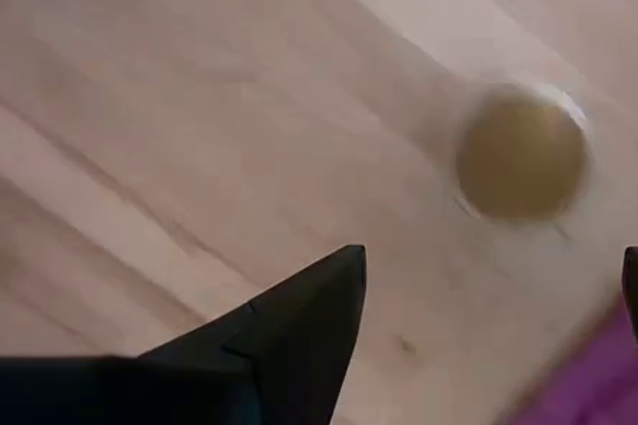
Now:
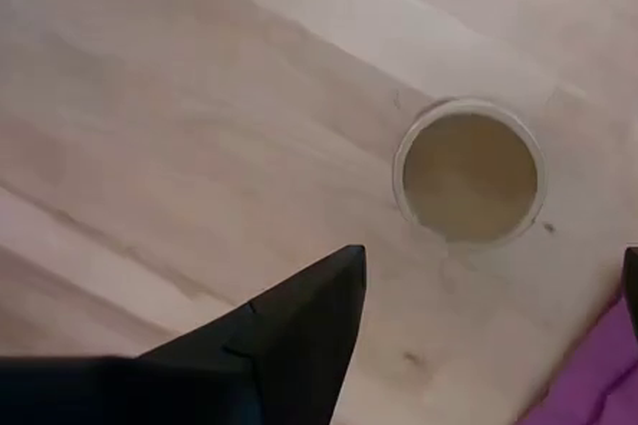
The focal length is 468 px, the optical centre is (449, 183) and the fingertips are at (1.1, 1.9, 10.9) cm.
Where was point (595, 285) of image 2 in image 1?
[597, 294]
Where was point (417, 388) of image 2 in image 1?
[408, 377]
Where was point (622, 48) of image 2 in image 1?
out of view
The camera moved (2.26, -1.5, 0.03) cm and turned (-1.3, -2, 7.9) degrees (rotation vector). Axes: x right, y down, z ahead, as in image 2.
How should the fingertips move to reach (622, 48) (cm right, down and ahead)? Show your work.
In image 1: out of view, so can't triangulate
Depth ~ 26.4 cm
Right of the camera = (x - centre x) * depth / focal length = (622 - 449) * 26.4 / 468 = 9.8 cm
Down from the camera = (y - centre y) * depth / focal length = (48 - 183) * 26.4 / 468 = -7.6 cm
Offset = (right, down, depth) - fingertips = (9.8, -7.6, 26.4) - (1.1, 1.9, 10.9) = (8.7, -9.5, 15.5) cm
Would the fingertips close on that exact spot? no
